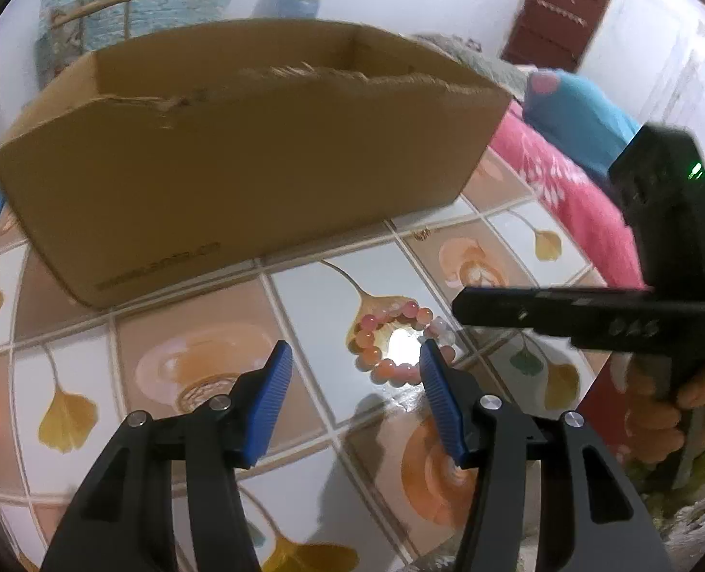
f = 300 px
1. depth from camera for the open cardboard box at <240, 160>
approx. 10.9 cm
2. By what amount is point <376, 345> deeper than point <386, 434>?
approx. 2.7 cm
3. Less than 21 cm between the lens and the pink flowered cloth at <572, 199>? True or false?
false
